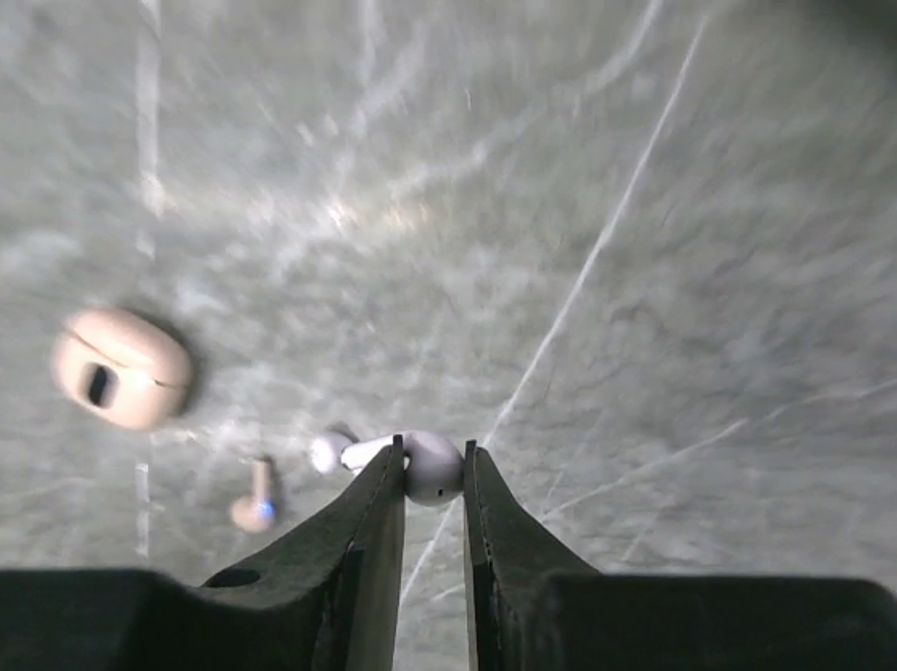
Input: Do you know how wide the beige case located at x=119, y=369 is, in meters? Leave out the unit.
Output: 0.055
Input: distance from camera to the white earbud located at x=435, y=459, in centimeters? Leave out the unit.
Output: 14.7
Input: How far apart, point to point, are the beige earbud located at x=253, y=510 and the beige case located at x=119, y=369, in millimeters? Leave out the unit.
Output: 79
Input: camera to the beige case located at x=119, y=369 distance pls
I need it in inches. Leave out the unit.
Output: 10.0
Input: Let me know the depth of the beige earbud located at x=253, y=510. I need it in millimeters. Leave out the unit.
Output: 270
